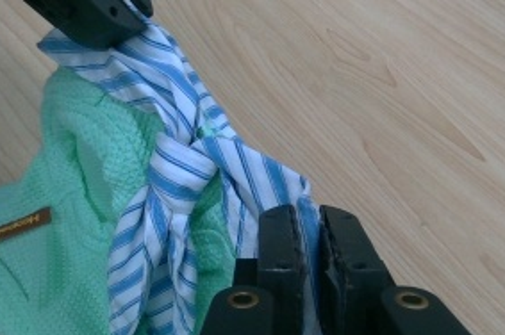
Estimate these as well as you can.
**I'd like to know the width of the knot seen at x=182, y=171. (Unit: cm) Leave out the unit.**
1.5

**How far away from the viewer does the knot seen at x=182, y=171 sit (cm)? Leave out the unit.**
9.7

**Estimate the distance that separates the knot seen at x=182, y=171 and the blue-striped cloth seen at x=143, y=72. (Unit: cm) Leave out the unit.**
4.8

**Say which is nearer to the lens: the green cloth seen at x=4, y=302 or the blue-striped cloth seen at x=143, y=72.**
blue-striped cloth

